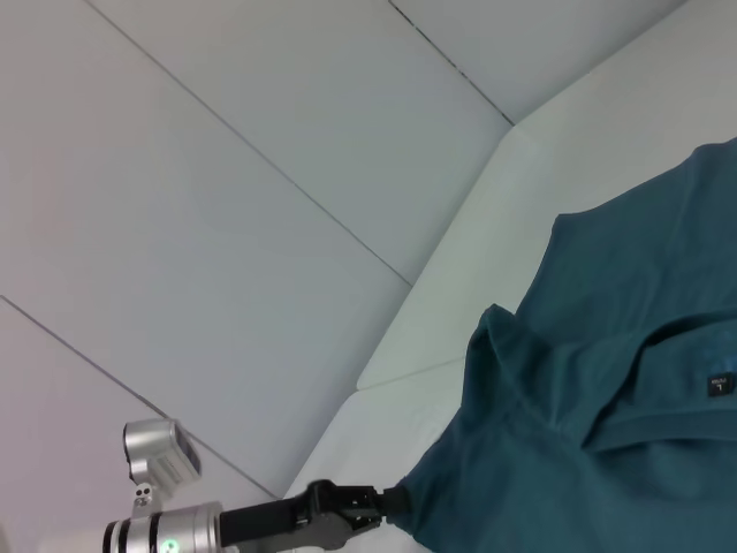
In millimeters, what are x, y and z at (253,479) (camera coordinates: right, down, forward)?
(-159, 262, 917)

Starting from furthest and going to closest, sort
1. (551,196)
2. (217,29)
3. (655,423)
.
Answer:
(217,29) → (551,196) → (655,423)

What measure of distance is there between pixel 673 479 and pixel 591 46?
80.5 centimetres

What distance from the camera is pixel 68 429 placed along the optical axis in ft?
2.72

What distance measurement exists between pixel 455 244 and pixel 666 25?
0.41 m

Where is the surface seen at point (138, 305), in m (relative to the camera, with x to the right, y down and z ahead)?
(-0.303, 0.034, 0.898)

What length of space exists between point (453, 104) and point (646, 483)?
86.9cm

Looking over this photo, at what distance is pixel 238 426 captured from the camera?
921 millimetres

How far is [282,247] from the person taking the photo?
101.2cm

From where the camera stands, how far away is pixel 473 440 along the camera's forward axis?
59.1 cm

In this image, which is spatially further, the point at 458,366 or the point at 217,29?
the point at 217,29

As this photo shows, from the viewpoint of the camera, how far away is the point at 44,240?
86.2cm

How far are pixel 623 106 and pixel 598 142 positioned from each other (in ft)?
0.20

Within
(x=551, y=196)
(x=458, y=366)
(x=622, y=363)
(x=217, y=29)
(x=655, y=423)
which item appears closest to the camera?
(x=655, y=423)

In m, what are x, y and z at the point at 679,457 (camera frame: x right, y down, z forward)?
(0.172, 0.101, 0.398)

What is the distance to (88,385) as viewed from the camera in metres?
0.85

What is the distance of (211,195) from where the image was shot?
38.47 inches

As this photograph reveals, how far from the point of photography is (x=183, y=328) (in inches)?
36.16

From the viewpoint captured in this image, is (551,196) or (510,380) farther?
(551,196)

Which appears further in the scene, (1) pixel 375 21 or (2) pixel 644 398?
(1) pixel 375 21

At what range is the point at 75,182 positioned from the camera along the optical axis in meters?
0.89

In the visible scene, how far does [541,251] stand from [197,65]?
0.56 meters

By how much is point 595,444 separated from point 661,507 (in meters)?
0.08
